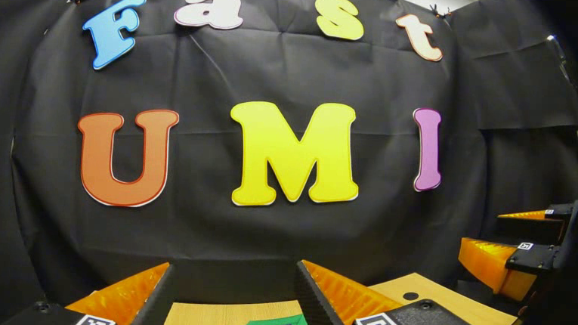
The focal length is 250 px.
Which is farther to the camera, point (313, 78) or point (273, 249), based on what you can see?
point (313, 78)

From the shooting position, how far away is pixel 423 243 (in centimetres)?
71.8

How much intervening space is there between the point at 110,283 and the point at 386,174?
2.875 feet

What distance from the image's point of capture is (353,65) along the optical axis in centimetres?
70.2

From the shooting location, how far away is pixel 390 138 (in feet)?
2.23

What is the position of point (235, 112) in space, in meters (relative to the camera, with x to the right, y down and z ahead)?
(-0.132, -0.145, 0.586)

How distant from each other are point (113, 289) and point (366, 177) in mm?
659

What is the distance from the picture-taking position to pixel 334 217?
24.45 inches

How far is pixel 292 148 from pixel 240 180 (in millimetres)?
159

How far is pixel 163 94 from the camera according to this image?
1.846 ft

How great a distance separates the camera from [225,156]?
576 millimetres

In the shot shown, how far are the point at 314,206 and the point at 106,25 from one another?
3.150 ft

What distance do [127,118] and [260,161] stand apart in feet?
1.26

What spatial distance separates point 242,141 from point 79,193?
480mm

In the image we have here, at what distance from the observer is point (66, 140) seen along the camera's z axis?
1.508 feet

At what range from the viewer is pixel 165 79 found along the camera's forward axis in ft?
1.86

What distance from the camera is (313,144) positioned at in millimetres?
624

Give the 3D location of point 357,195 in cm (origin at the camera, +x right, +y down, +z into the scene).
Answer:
(19.1, 10.0, 64.7)

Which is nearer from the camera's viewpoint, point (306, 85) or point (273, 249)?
point (273, 249)

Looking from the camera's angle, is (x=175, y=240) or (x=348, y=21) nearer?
(x=175, y=240)

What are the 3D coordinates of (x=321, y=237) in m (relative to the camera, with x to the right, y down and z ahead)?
(0.092, 0.222, 0.608)
